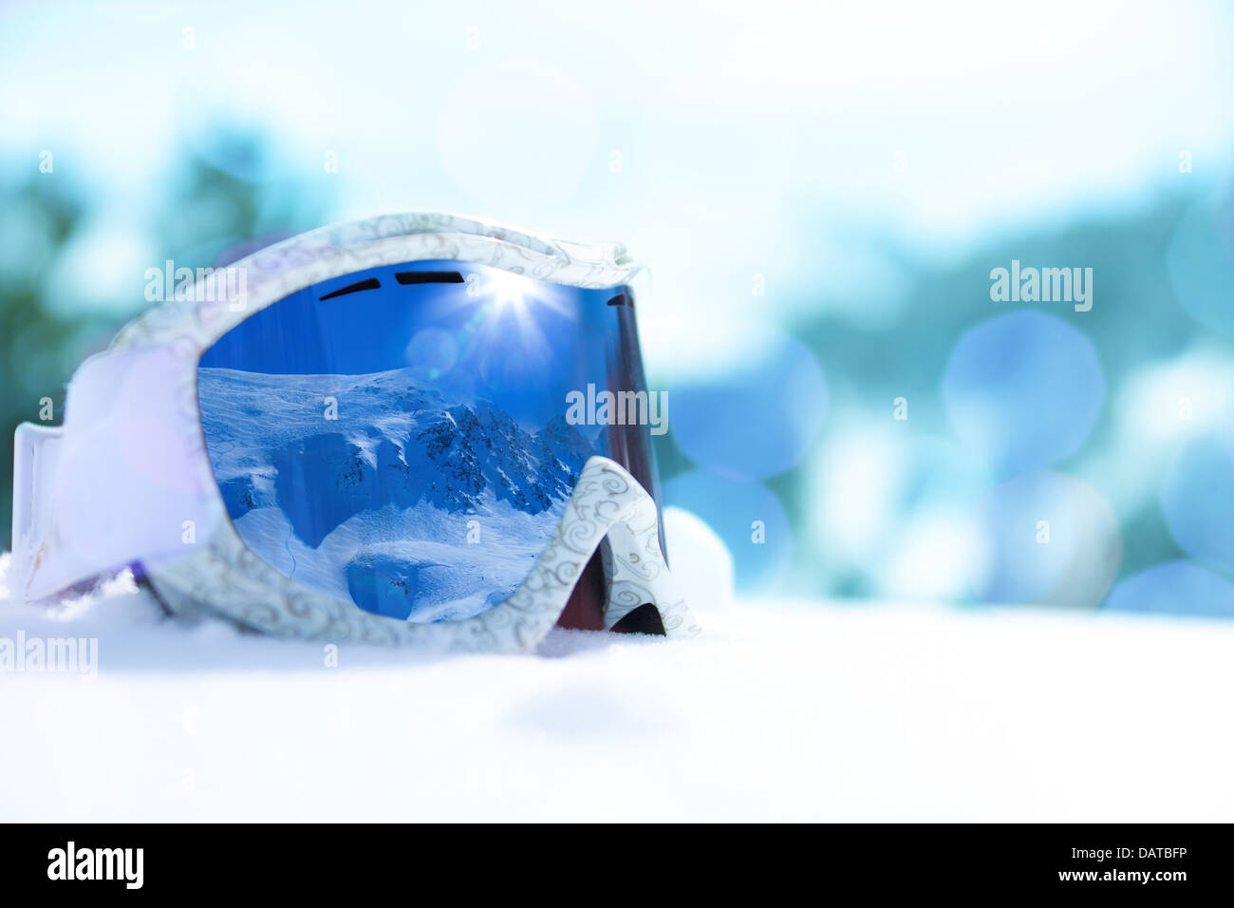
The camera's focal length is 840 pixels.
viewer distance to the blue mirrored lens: 22.2 centimeters
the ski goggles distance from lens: 21.7 centimeters
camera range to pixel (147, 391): 20.3 centimeters
